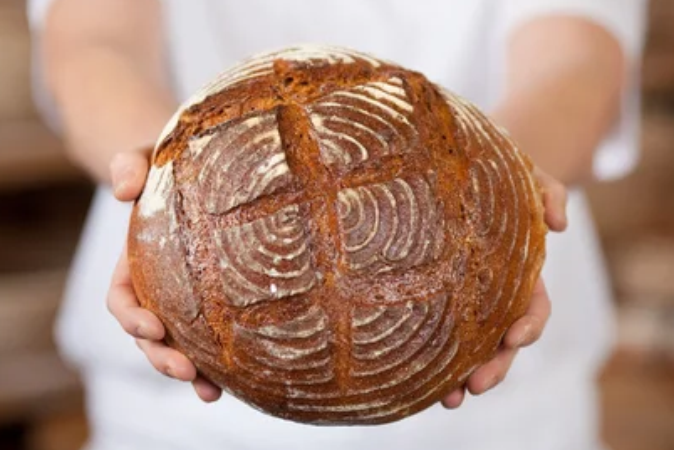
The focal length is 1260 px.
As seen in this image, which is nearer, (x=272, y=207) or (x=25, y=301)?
(x=272, y=207)

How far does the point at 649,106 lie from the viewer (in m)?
2.98

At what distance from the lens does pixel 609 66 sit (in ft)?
3.93

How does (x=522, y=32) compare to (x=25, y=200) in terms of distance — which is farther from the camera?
(x=25, y=200)

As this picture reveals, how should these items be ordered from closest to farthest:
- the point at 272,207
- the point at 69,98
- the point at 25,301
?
the point at 272,207 → the point at 69,98 → the point at 25,301

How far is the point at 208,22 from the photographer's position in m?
1.31

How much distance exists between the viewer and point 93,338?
1300mm

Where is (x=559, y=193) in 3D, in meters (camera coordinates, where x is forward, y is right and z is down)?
(0.97, 0.17, -0.02)

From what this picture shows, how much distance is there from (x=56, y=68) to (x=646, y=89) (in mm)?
1881

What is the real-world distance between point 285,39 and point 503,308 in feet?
1.68

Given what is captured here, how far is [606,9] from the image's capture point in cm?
121

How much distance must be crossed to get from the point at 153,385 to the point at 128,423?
0.06 metres

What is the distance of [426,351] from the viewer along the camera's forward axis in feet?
2.92

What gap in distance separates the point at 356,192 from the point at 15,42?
1.78 meters

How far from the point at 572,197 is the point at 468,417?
0.25m

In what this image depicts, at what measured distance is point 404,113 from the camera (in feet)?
2.97

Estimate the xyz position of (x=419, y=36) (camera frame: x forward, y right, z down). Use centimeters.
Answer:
(131, 9, -20)

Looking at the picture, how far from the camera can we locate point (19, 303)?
2607mm

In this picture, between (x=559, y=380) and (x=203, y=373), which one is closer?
(x=203, y=373)

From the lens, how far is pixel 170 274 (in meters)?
0.91

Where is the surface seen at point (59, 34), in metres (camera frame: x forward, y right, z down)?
(1.22, -0.27, -0.18)

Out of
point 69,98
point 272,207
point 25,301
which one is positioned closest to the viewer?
point 272,207

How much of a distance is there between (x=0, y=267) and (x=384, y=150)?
1945mm
